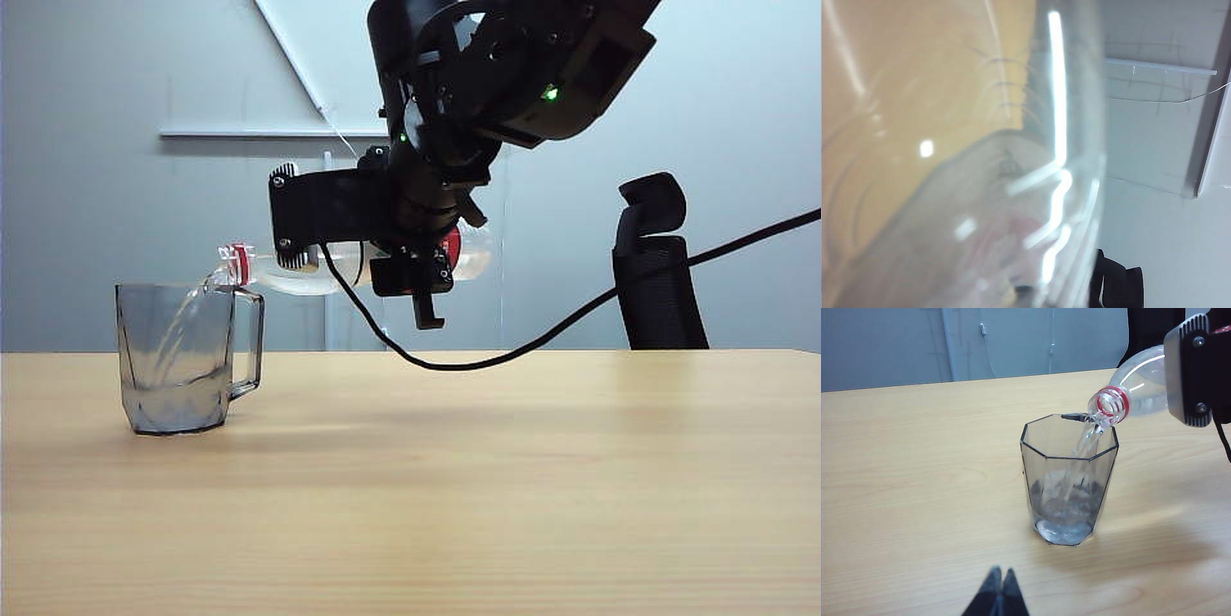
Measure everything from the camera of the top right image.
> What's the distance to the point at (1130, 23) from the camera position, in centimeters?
145.1
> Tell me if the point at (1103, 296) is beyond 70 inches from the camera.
No
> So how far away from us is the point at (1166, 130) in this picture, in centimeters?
148.0
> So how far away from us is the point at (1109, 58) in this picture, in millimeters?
1501
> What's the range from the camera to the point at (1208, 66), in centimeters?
138.2
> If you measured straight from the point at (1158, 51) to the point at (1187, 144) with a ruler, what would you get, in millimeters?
482
